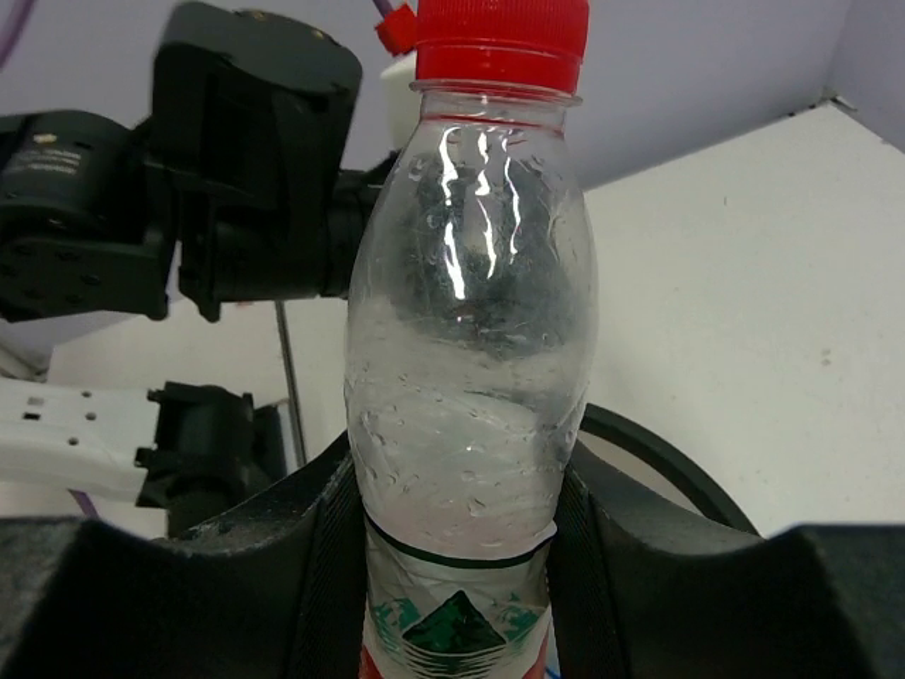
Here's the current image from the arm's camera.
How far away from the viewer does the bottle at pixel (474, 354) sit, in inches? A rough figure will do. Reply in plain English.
In camera coordinates, the bottle at pixel (474, 354) has a depth of 4 inches.
